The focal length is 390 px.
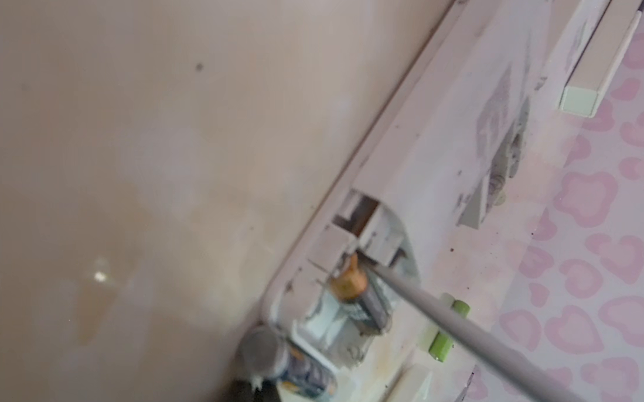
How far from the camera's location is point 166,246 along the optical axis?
59mm

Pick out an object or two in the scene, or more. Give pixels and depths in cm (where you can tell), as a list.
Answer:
- dark battery [357, 295]: 9.6 cm
- screwdriver [513, 368]

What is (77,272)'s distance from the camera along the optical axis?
1.88 inches

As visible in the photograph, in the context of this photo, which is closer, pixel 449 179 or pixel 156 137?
pixel 156 137

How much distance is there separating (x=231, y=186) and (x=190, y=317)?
0.080 feet

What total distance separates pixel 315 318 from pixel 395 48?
62 millimetres

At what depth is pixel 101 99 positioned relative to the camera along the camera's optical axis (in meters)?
0.042

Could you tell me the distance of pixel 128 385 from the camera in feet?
0.209

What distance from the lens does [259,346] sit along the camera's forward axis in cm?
8.6

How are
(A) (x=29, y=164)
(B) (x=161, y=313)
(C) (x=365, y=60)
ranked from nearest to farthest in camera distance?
(A) (x=29, y=164) < (B) (x=161, y=313) < (C) (x=365, y=60)

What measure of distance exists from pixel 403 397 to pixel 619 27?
36.5 centimetres

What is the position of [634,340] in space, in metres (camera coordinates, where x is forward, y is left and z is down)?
(0.727, -0.475, 0.201)

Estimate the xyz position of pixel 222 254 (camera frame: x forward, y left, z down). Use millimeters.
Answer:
(72, 19, 9)

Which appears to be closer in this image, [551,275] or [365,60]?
[365,60]

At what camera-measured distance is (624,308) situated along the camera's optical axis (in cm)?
73.3

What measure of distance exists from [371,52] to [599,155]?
2.644ft

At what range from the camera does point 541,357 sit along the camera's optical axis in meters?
0.777

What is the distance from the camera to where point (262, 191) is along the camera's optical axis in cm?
7.5
